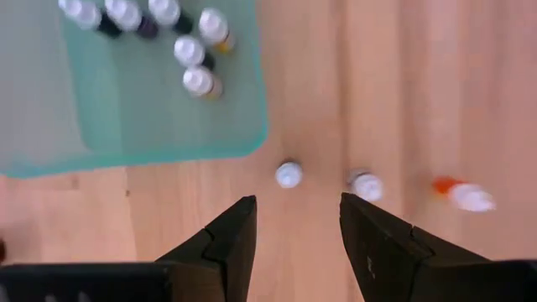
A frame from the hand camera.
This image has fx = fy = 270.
[INFO] lateral correction for the orange-bodied bottle located at x=459, y=193: 123 millimeters right
[INFO] remaining stroke from the fingertips to the orange-bodied bottle located at x=459, y=193: 74 millimeters
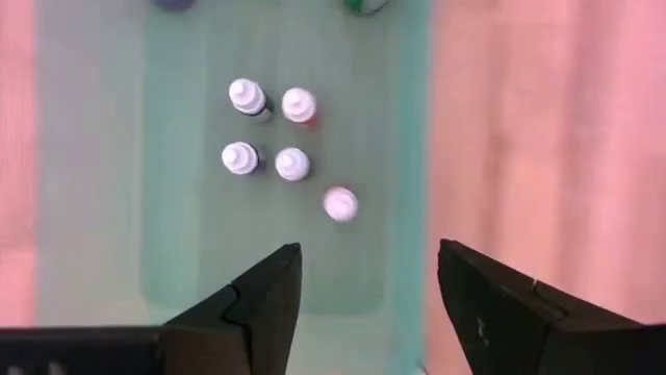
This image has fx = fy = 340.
[INFO] lateral correction for the teal tray located at x=187, y=229: 109 millimeters left
[INFO] remaining stroke from the fingertips to the teal tray located at x=187, y=229: 104 millimeters
